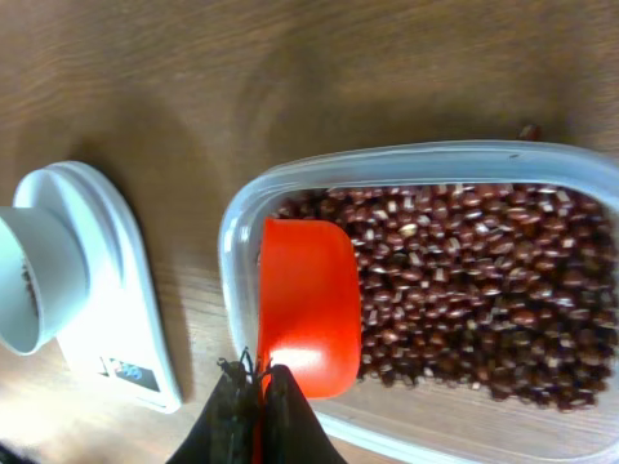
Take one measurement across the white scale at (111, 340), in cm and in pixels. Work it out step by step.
True size: about 22.0 cm
Edge pixels: (58, 162), (135, 399)
Size in pixels = sqrt((135 - 58)^2 + (399 - 162)^2) = 249 px
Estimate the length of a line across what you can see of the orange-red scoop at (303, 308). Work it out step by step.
True size: about 2.6 cm
Edge pixels: (259, 307), (358, 310)
Size in pixels = sqrt((358 - 259)^2 + (310 - 307)^2) = 99 px
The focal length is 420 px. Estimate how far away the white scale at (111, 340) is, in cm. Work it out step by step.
Depth = focal length * true size / size in pixels = 420 * 22.0 / 249 = 37.1 cm
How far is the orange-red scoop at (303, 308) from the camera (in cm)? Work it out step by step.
Depth = focal length * true size / size in pixels = 420 * 2.6 / 99 = 11.0 cm
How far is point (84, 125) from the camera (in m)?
0.352
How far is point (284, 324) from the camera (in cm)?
10.5
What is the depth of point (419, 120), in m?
0.201
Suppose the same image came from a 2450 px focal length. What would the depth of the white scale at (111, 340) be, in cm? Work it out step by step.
Depth = focal length * true size / size in pixels = 2450 * 22.0 / 249 = 216.5 cm
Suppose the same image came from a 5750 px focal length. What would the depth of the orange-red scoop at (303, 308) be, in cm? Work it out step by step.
Depth = focal length * true size / size in pixels = 5750 * 2.6 / 99 = 151.0 cm
